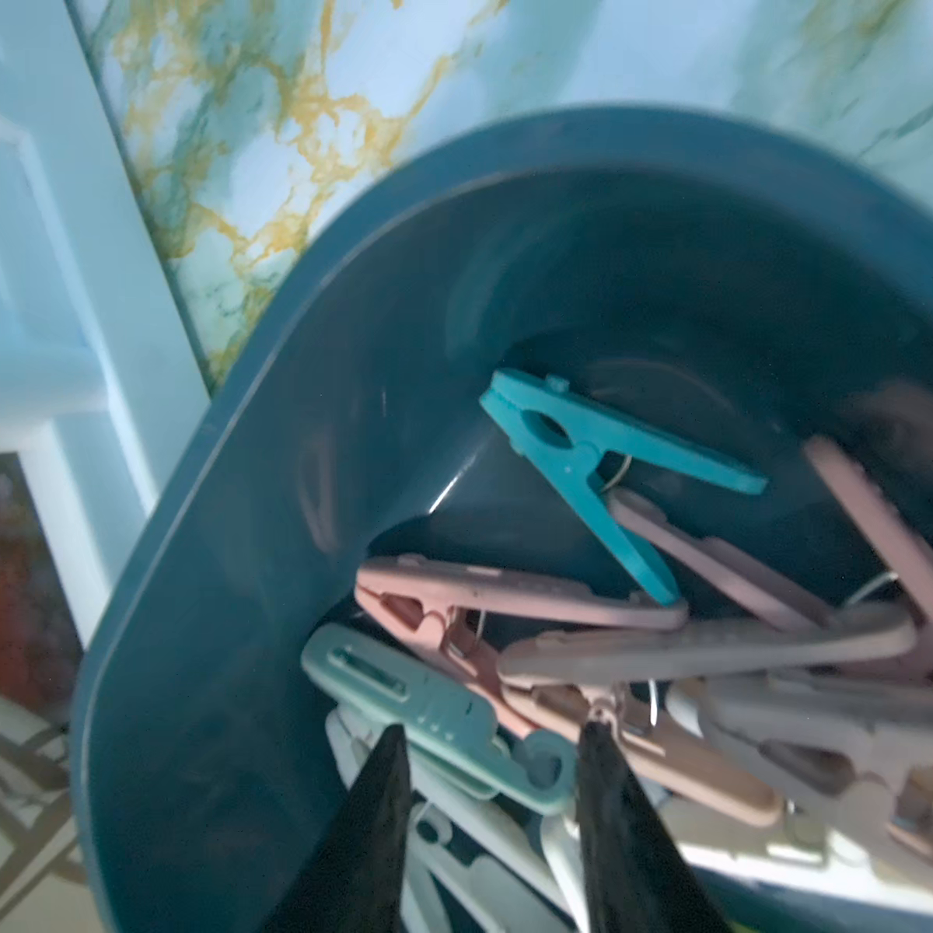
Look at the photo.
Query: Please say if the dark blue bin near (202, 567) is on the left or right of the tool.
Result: Left
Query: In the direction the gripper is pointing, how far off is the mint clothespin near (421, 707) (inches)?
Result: Roughly 0.7 inches
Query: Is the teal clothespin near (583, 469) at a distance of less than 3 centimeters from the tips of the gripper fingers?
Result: Nope
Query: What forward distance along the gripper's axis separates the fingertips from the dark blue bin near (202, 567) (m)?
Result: Roughly 0.009 meters
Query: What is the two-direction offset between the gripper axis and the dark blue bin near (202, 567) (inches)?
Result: 1.9 inches to the left; 1.3 inches up
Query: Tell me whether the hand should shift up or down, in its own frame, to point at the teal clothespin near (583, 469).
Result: Up
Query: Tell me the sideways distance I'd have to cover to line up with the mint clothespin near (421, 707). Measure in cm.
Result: 1.3 centimeters to the left
